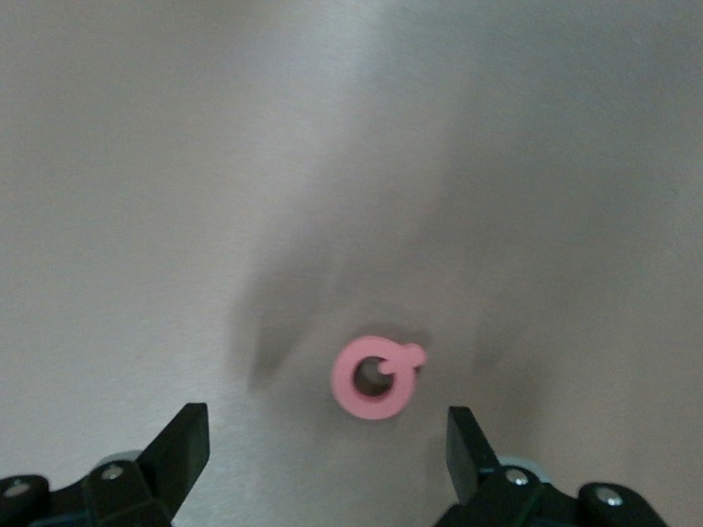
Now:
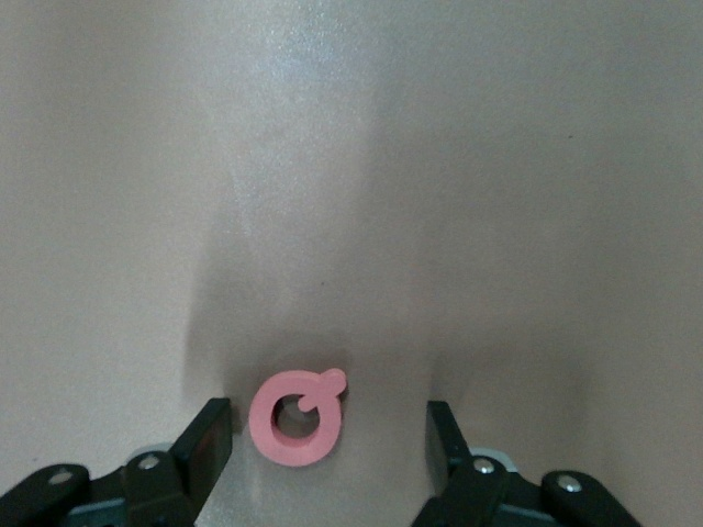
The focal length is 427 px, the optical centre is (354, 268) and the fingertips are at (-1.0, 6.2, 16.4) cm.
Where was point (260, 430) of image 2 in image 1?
[342, 383]
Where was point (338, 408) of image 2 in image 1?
[414, 378]
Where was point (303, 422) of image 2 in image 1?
[377, 383]
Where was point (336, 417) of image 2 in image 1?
[411, 385]
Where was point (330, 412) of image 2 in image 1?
[406, 380]
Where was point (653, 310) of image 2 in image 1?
out of view
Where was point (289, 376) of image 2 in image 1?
[373, 340]
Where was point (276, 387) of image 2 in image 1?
[360, 348]
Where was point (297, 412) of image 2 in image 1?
[376, 372]
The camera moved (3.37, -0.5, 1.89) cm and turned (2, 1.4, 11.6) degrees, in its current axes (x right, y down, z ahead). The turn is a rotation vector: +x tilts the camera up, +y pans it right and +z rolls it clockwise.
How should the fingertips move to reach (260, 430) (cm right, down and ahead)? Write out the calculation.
Same point in image 1: (342, 383)
Lens distortion: small
Without the rotation = (342, 383) rotated by (-2, -1.4, -11.6) degrees = (357, 400)
Disparity in x = 357 − 260 = 97 px
Pixels from centre = 357 − 354 = 3 px
Depth = (focal length × move right − pixels from centre × move ahead) / disparity = (427 × 3.37 − 3 × 1.89) / 97 = (1438.99 − 5.67) / 97 = 1433.32 / 97 = 14.8 cm
Right of the camera = (x − centre x) × depth / focal length = (260 − 354) × 14.8 / 427 = -3.3 cm
Down from the camera = (y − centre y) × depth / focal length = (430 − 268) × 14.8 / 427 = 5.6 cm
From the fingertips = (right, down, depth) − fingertips = (-3.3, 5.6, 14.8) − (-1.0, 6.2, 16.4) = (-2.3, -0.6, -1.6) cm
Between the fingers? maybe
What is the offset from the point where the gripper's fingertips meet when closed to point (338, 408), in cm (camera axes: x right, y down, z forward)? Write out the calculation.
Same point in image 1: (414, 378)
Lens distortion: small
Without the rotation = (414, 378) rotated by (-2, -1.4, -11.6) degrees = (426, 380)
Disparity in x = 426 − 338 = 88 px
Pixels from centre = 426 − 354 = 72 px
Depth = (focal length × move right − pixels from centre × move ahead) / disparity = (427 × 3.37 − 72 × 1.89) / 88 = (1438.99 − 136.08) / 88 = 1302.91 / 88 = 14.8 cm
Right of the camera = (x − centre x) × depth / focal length = (338 − 354) × 14.8 / 427 = -0.6 cm
Down from the camera = (y − centre y) × depth / focal length = (408 − 268) × 14.8 / 427 = 4.9 cm
From the fingertips = (right, down, depth) − fingertips = (-0.6, 4.9, 14.8) − (-1.0, 6.2, 16.4) = (0.4, -1.3, -1.6) cm
Between the fingers? maybe
